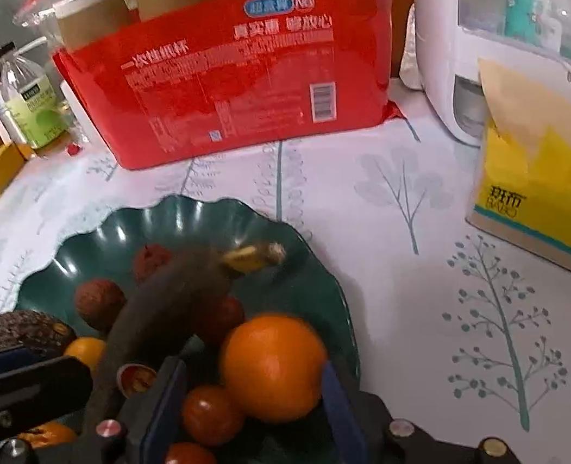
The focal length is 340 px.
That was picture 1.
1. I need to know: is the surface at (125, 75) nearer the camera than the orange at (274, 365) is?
no
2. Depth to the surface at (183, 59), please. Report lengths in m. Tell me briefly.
Looks like 0.223m.
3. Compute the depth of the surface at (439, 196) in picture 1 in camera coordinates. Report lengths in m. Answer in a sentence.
It's about 0.235m away.
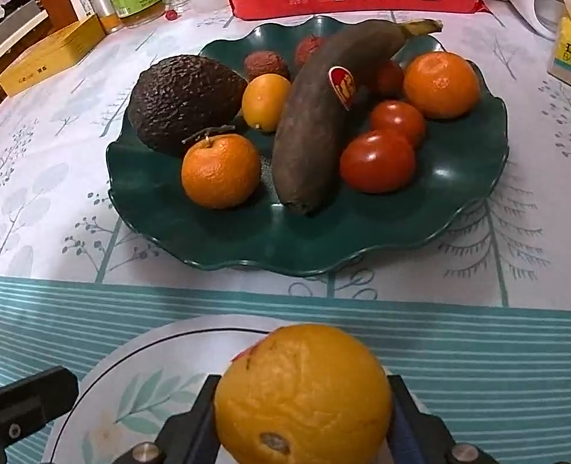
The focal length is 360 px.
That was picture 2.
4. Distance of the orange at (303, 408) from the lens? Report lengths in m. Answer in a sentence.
The camera is 0.085m from the orange at (303, 408).
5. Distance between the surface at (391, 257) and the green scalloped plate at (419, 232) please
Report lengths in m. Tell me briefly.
Straight line: 0.026m.
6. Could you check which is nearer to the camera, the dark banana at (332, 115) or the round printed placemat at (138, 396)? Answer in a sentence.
It's the round printed placemat.
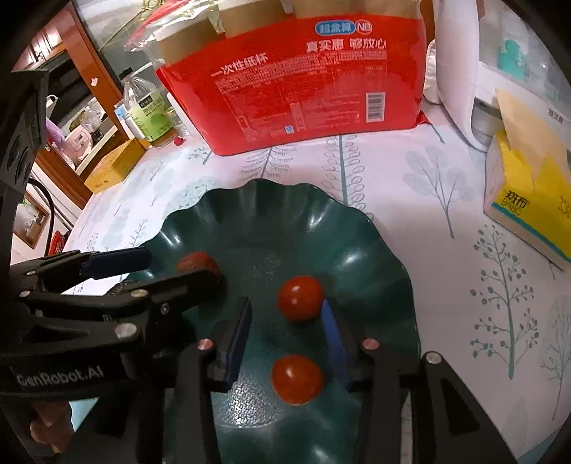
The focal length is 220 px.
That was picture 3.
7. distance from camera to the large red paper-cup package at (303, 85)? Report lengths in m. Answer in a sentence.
The depth is 0.169m.
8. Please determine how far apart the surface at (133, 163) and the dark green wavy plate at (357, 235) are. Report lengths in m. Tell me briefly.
approx 0.482m
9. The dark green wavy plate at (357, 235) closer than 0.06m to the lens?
no
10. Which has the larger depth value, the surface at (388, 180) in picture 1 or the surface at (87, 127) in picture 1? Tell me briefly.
the surface at (87, 127) in picture 1
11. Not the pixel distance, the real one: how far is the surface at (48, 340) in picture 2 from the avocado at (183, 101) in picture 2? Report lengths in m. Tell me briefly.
0.152m or so.
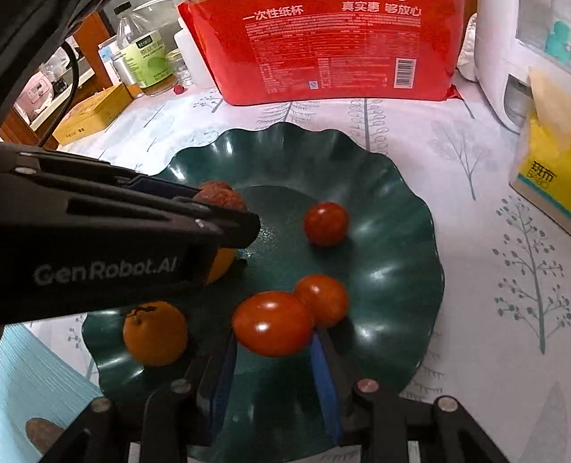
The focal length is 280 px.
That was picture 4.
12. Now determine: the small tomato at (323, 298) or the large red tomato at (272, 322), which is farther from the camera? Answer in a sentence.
The small tomato sits farther back.
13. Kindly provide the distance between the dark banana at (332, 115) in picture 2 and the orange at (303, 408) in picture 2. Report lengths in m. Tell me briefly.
0.136m or so.
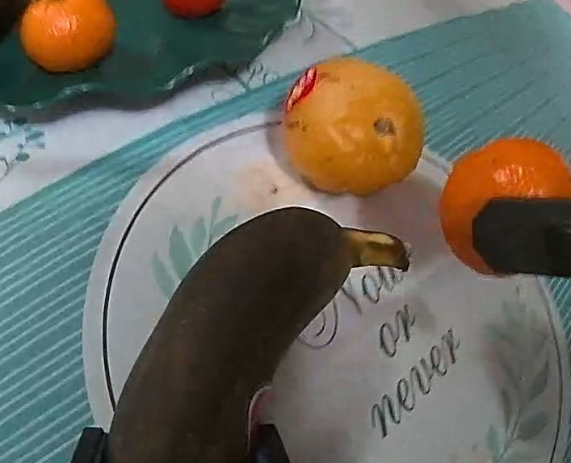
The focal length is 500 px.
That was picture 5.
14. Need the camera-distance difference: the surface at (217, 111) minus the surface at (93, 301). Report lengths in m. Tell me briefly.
About 0.058m further away.
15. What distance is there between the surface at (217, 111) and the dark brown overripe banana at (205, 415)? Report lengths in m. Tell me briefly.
Looks like 0.143m.
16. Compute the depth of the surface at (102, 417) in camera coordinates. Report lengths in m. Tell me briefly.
Approximately 0.131m.
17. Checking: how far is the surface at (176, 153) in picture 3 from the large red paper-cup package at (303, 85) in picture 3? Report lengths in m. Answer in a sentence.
I'd say 0.260m.
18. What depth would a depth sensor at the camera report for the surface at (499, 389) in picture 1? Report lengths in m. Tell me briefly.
0.135m from the camera.
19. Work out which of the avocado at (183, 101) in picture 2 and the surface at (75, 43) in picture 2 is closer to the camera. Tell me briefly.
Going with the avocado at (183, 101) in picture 2.
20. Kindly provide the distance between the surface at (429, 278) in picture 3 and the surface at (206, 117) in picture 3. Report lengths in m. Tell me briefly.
Roughly 0.261m in a straight line.
